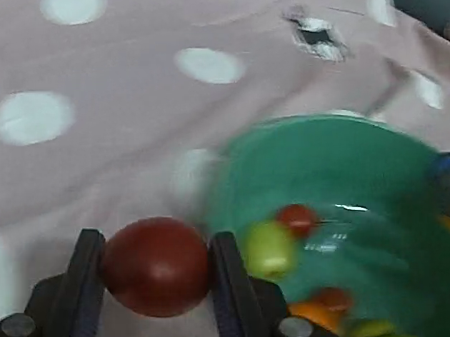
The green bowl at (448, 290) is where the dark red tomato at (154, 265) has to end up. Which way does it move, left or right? right
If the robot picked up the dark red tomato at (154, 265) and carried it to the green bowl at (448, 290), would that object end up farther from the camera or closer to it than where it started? farther
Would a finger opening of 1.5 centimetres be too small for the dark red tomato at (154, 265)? yep
